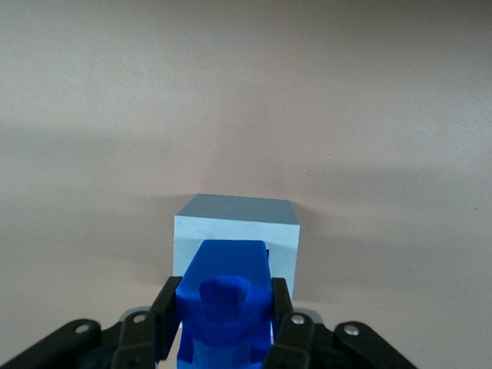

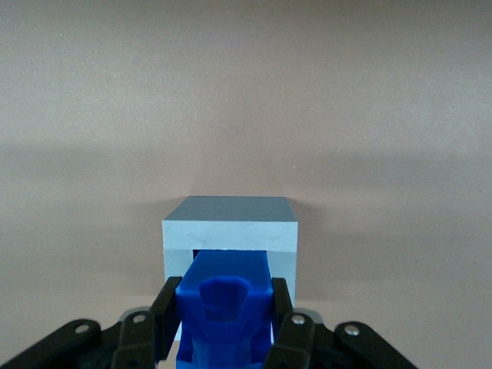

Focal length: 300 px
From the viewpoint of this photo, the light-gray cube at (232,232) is 19.2 centimetres away.
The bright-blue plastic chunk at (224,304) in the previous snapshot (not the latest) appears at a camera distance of 14.4 centimetres.
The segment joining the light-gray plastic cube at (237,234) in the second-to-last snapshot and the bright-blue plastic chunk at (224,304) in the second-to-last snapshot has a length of 6.9 centimetres.
